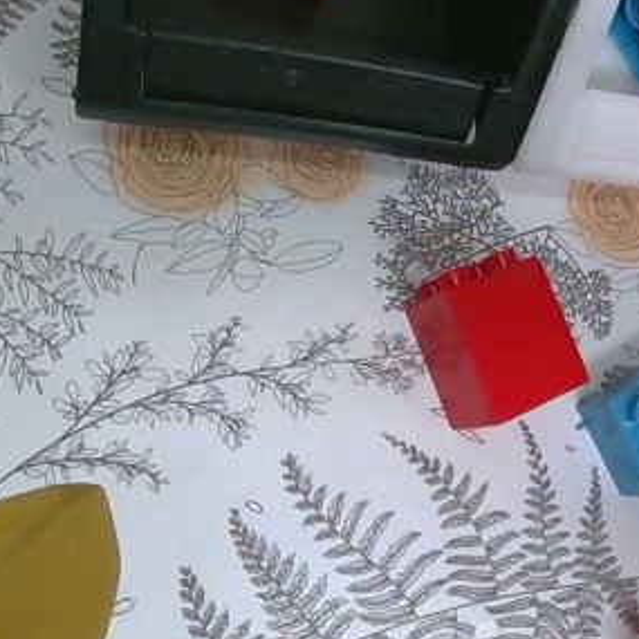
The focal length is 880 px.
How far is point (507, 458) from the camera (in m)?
0.260
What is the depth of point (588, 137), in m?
0.256
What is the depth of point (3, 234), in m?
0.227
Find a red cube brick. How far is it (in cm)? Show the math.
Position in the image: (494, 339)
Opposite edges: (466, 265), (525, 413)
Apparent size = sqrt((525 - 466)^2 + (413 - 265)^2) = 159 px
Real size: about 4.3 cm
Distance from the camera = focal length * real size / apparent size = 880 * 4.3 / 159 = 23.8 cm
